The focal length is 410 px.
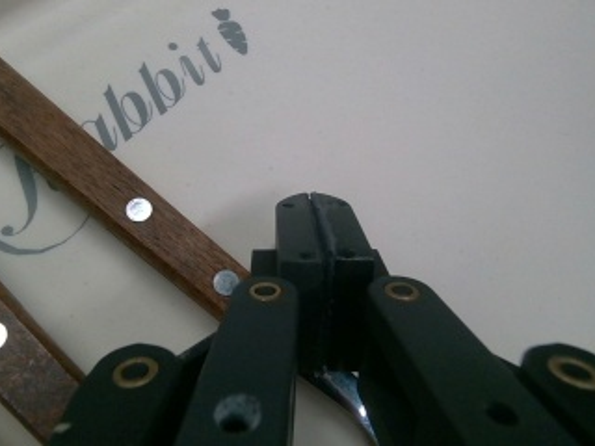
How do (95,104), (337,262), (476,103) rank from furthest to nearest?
(476,103) → (95,104) → (337,262)

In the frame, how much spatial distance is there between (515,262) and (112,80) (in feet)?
0.46

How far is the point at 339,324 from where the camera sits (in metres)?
0.08

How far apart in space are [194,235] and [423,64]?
11.5cm

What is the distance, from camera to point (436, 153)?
145 millimetres

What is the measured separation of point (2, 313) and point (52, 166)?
0.04 m

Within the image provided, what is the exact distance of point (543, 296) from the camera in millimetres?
138

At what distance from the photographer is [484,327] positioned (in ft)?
0.42

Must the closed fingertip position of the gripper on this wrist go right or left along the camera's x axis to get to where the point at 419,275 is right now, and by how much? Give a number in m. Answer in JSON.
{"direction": "right", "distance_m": 0.036}

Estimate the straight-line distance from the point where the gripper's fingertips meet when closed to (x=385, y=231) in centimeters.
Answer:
3.0

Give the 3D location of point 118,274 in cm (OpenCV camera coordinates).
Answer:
(-4.5, 1.3, 9.9)

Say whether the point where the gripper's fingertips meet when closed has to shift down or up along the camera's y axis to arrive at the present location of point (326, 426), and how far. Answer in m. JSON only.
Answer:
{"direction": "down", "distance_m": 0.043}

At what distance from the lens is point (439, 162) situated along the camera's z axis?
5.67 inches

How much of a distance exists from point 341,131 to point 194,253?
6.7cm

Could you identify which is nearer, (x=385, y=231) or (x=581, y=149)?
(x=385, y=231)

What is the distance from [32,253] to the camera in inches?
3.70

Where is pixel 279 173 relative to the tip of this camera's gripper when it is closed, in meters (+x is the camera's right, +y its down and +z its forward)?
(-0.007, -0.017, 0.011)

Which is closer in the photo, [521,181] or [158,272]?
[158,272]

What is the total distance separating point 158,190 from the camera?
0.11 metres

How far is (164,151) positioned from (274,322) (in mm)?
70

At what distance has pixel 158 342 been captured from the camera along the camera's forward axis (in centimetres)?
9.7

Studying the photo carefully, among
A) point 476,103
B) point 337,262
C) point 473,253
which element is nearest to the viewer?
point 337,262

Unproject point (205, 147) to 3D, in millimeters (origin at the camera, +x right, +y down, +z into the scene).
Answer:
(-28, -22, 118)

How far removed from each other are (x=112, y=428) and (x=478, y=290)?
116 mm

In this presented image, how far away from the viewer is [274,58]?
0.14 meters

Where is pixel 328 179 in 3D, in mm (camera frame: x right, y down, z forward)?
(9, -14, 128)

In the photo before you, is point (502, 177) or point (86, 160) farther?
point (502, 177)
